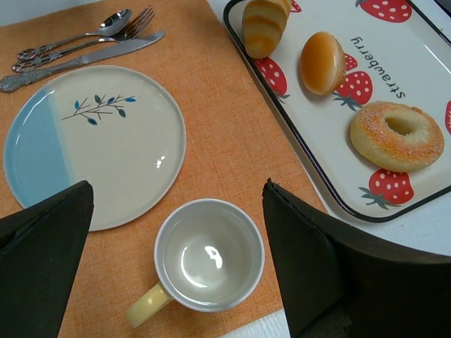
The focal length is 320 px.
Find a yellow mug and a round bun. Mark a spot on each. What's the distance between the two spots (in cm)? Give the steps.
Yellow mug: pixel (210, 251), depth ≈ 32.2 cm
Round bun: pixel (399, 137), depth ≈ 34.8 cm
Offset across the image ≈ 24.1 cm
Depth offset = 34.8 − 32.2 = 2.6 cm
Straight-line distance = √(offset across the image² + depth offset²) = √(24.1² + 2.6²) = 24.2 cm
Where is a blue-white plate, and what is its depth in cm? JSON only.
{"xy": [103, 125], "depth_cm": 38.2}
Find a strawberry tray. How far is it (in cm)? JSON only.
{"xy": [397, 52], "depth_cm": 43.8}
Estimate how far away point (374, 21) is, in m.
0.462
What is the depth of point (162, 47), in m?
0.435
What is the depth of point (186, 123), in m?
0.387
